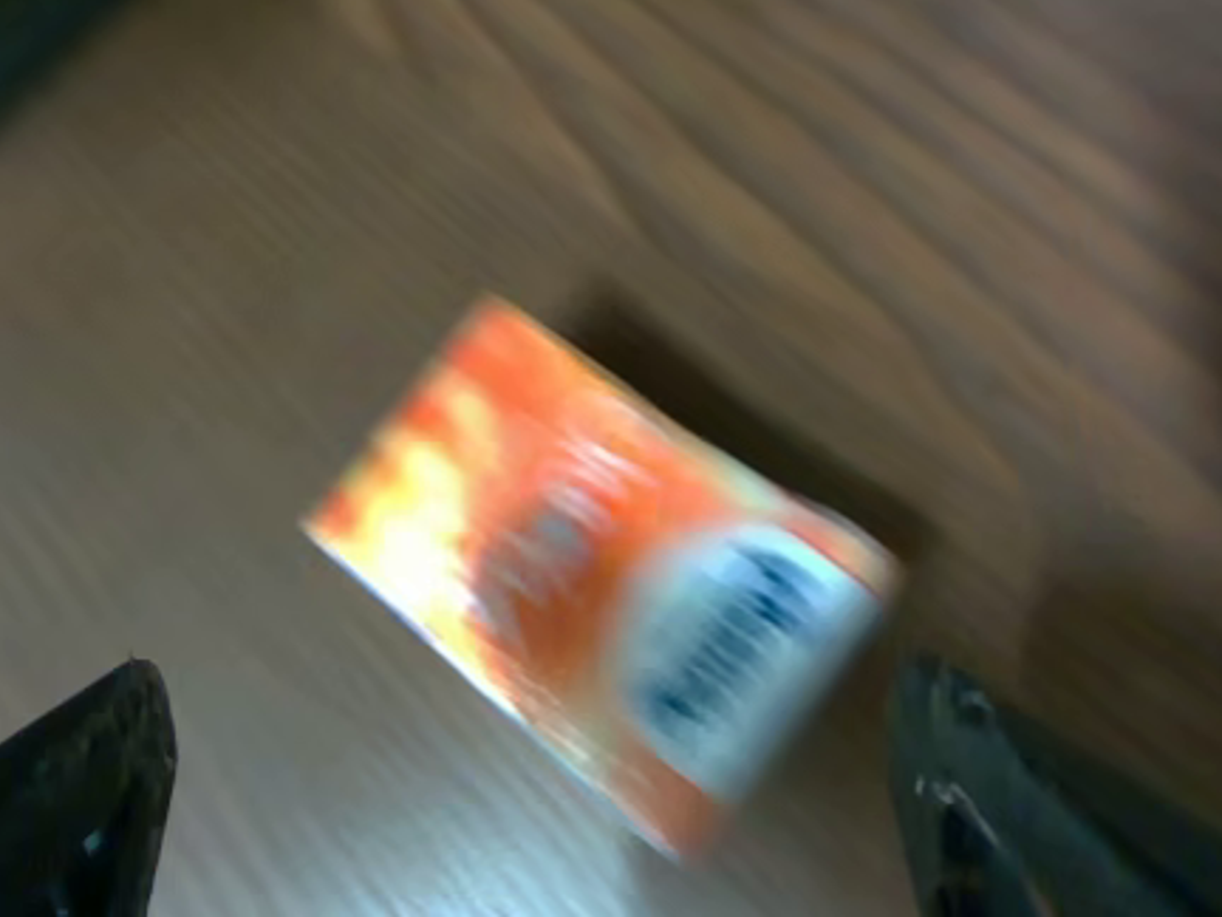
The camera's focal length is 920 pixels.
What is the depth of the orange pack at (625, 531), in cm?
13.6
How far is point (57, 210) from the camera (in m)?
0.231
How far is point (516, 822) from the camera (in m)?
0.156
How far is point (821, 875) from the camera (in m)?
0.141
